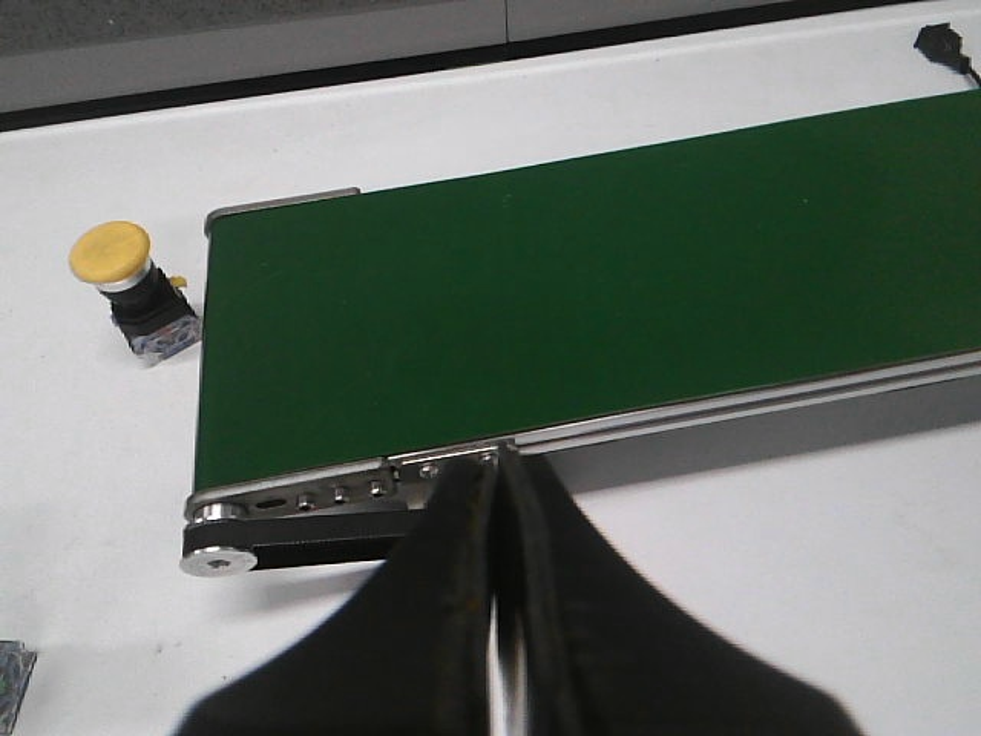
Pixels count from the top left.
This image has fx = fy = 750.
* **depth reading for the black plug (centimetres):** 52
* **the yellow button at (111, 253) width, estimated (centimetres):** 4
